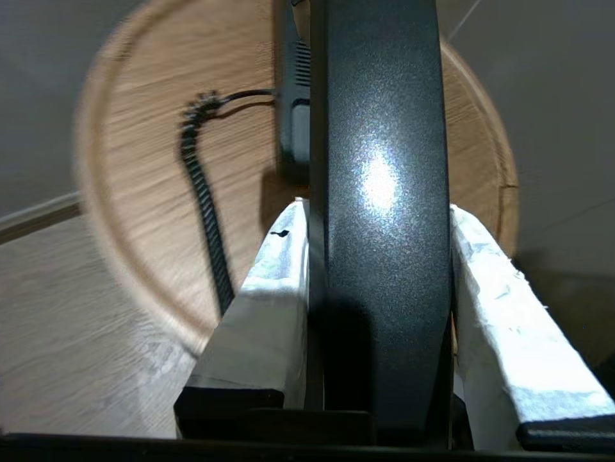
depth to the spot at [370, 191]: 9.4 centimetres
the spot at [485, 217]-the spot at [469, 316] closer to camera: The spot at [469, 316]
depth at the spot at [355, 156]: 9.6 centimetres
